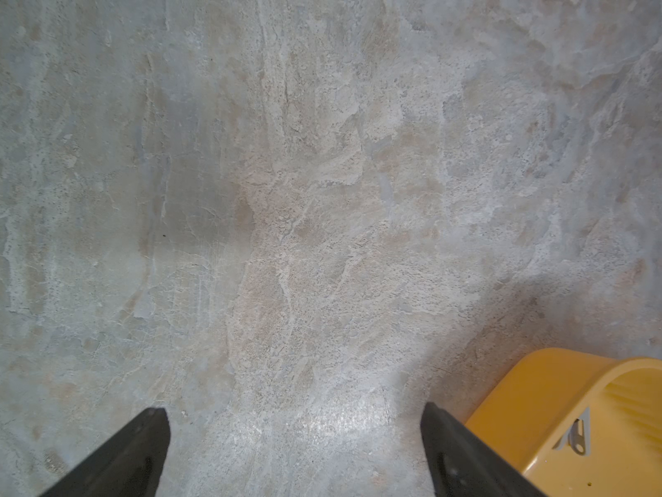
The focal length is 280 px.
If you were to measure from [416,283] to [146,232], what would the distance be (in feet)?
0.668

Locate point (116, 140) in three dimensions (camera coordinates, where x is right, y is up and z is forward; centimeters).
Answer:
(-14.9, 7.0, 17.9)

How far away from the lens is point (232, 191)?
0.643 ft

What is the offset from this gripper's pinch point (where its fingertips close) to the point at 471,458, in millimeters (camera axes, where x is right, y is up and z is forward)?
(46, 6, -21)

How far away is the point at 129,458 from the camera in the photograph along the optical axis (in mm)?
65

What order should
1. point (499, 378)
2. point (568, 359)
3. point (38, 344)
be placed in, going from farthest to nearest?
point (499, 378), point (568, 359), point (38, 344)

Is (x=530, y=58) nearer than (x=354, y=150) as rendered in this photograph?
No

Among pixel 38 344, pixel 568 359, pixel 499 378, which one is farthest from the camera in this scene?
pixel 499 378

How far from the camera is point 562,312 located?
254 mm

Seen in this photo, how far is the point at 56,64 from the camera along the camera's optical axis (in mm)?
171

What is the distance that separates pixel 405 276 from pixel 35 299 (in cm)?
26.5

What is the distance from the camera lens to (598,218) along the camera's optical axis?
10.35 inches

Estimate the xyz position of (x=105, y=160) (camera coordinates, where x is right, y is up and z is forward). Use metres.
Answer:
(-0.157, 0.058, 0.177)

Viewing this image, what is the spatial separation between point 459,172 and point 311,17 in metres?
0.157

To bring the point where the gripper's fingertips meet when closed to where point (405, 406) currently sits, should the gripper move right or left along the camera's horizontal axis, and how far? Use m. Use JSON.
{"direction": "right", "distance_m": 0.069}

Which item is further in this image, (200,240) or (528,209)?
(528,209)

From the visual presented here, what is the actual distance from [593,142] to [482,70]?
111 mm

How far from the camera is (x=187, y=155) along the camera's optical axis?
189 mm

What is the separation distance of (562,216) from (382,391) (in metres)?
0.200

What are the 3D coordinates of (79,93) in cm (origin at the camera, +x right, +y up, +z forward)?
(-17.3, 10.0, 17.4)

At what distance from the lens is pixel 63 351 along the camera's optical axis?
16.7cm

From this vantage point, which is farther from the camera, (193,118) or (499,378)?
(499,378)

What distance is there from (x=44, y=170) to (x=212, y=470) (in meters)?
0.229

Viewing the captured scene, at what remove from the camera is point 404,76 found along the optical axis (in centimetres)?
22.7

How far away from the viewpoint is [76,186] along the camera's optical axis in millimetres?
172

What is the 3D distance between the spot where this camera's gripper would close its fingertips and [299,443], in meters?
0.138

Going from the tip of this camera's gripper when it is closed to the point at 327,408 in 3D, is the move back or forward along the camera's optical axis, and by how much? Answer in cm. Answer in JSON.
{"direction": "forward", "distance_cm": 11.5}
